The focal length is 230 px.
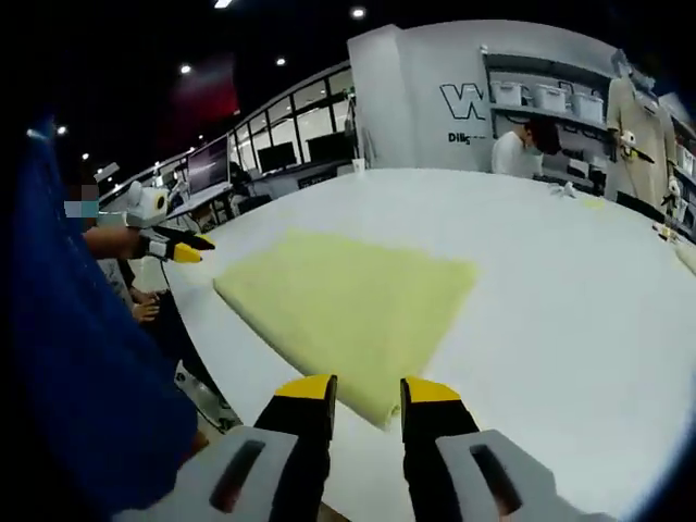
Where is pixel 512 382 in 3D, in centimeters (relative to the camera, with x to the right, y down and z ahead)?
(12.4, 9.0, 14.3)

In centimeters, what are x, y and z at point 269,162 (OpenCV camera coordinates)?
(-126.4, -151.4, 273.5)

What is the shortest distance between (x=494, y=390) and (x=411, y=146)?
276.3 cm

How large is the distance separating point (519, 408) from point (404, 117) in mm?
2838

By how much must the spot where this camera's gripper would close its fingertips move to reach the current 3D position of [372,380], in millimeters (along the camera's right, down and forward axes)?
(-2, 33, 46)

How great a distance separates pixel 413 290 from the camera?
262 mm

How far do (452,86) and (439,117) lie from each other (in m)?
0.463

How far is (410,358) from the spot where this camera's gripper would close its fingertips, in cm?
6.8

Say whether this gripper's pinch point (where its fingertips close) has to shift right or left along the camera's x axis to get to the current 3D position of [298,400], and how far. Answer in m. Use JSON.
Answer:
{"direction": "left", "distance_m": 0.036}

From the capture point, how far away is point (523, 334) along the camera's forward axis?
7.07 inches

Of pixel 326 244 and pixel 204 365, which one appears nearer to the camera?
pixel 204 365

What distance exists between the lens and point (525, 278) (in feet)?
0.807

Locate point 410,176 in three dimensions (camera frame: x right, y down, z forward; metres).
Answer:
(0.211, -0.409, 0.909)

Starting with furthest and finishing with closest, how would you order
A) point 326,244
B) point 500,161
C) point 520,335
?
point 500,161, point 326,244, point 520,335

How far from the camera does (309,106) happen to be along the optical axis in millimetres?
3497

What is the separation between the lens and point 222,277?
0.370 metres

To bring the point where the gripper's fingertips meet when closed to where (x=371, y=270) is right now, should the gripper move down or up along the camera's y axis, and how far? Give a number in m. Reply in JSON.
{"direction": "up", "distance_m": 0.058}

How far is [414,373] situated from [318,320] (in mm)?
120

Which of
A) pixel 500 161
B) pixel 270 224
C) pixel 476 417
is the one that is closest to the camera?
pixel 476 417

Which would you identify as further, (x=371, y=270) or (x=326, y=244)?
(x=326, y=244)

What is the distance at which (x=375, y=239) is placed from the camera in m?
0.398

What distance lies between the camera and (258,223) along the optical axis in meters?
0.650

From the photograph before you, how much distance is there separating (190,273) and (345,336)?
0.441 metres

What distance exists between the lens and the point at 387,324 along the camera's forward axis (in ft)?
0.736

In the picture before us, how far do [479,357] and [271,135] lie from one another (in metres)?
5.763

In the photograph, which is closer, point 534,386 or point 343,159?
point 534,386

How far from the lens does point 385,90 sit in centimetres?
209.2
